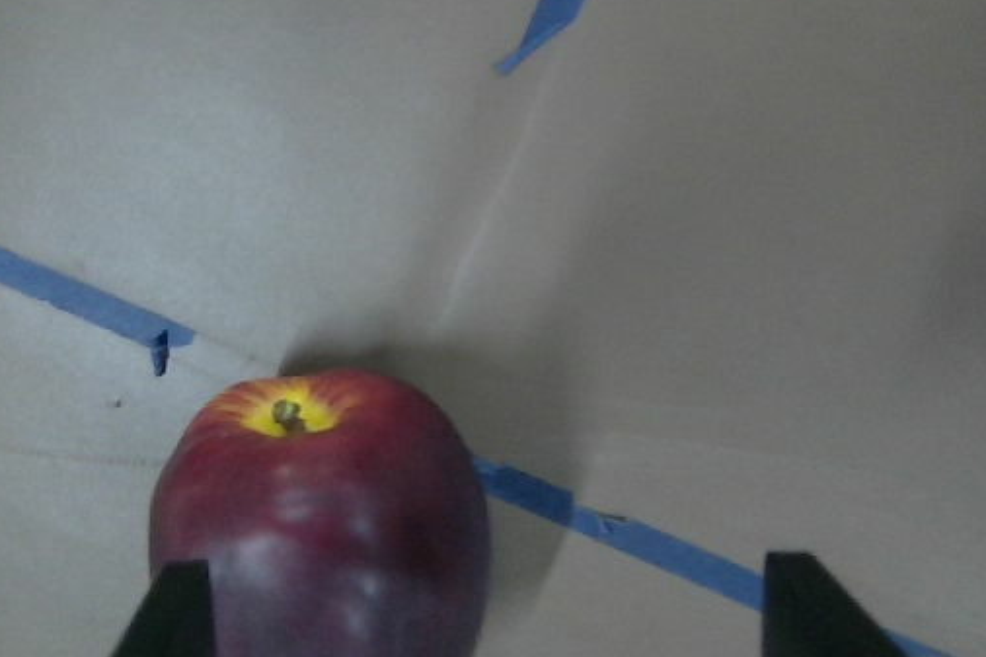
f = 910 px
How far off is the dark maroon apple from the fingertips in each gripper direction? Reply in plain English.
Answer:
Roughly 1.2 inches to the left, 0.2 inches up and 1.0 inches forward.
